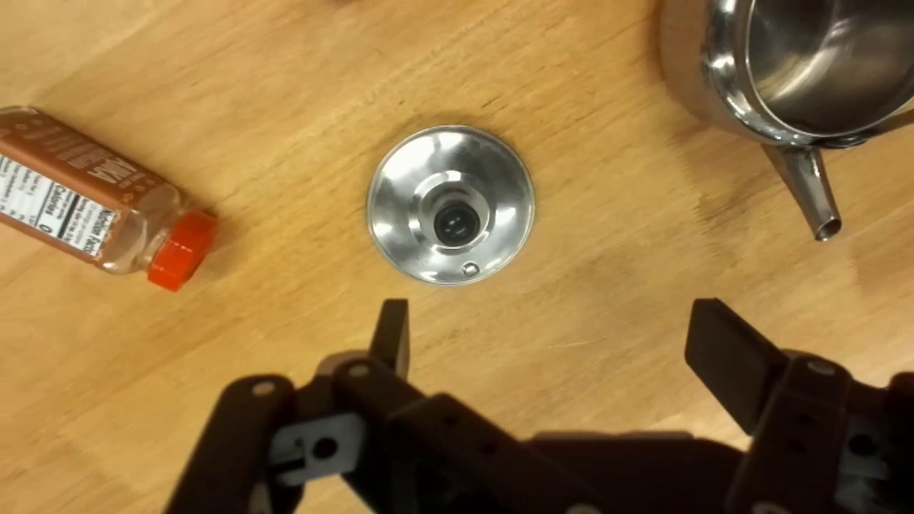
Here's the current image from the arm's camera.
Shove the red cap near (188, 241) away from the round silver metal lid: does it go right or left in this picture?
left
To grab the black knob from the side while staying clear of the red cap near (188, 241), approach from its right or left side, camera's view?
right
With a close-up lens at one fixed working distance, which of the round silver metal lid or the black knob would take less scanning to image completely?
the black knob
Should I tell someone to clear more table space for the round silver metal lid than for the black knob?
yes
